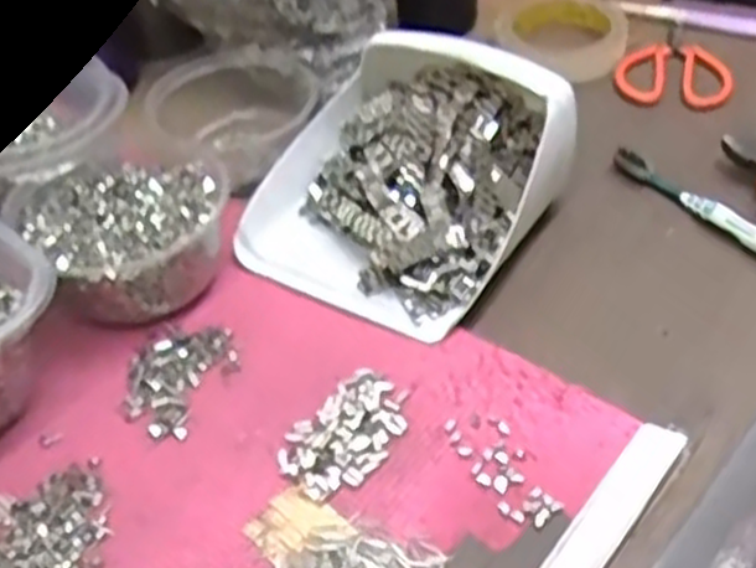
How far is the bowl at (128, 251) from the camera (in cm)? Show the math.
Edge pixels: (0, 214), (222, 214)
True span: about 12.5 cm
Span in pixels = 222 - 0 = 222 px
Focal length: about 960 px
Distance from the camera = focal length * true span / span in pixels = 960 * 12.5 / 222 = 54.1 cm
